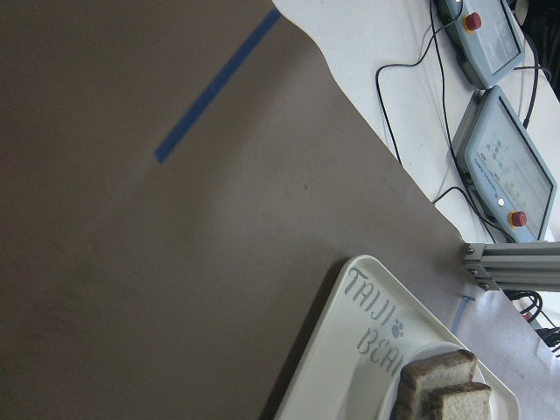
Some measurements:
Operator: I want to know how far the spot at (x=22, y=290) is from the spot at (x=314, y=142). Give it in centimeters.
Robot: 27.2
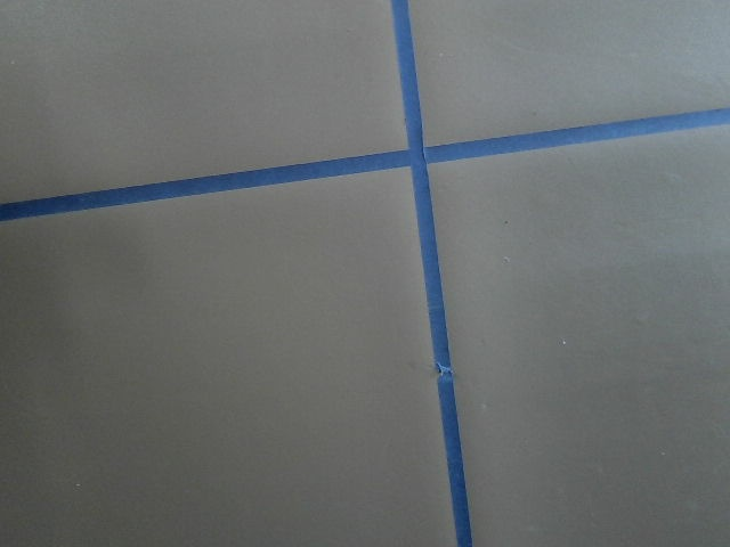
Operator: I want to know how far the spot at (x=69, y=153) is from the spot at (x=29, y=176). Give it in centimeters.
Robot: 2.8
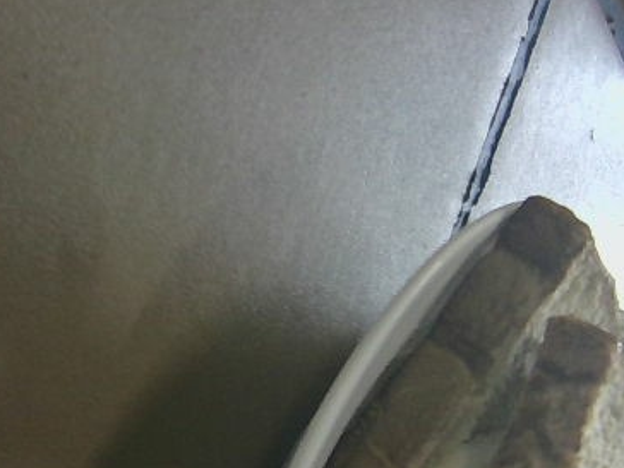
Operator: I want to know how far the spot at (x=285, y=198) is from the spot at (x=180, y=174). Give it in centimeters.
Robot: 3.3
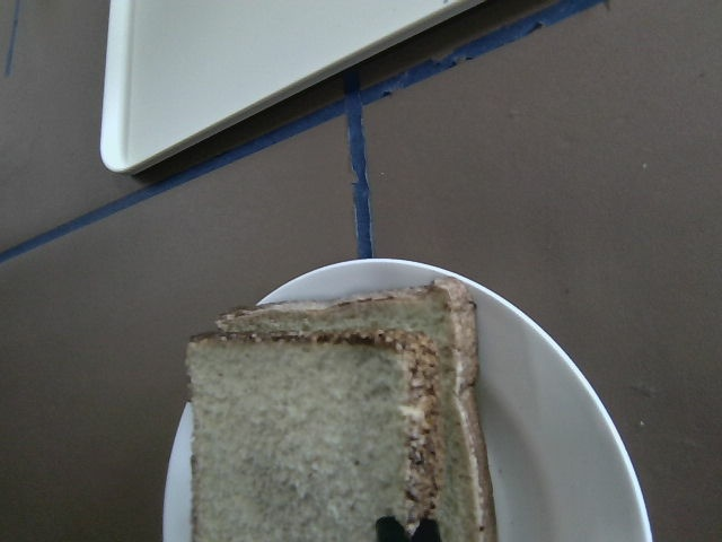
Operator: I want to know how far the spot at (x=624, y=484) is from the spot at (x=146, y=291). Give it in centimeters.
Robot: 28.9
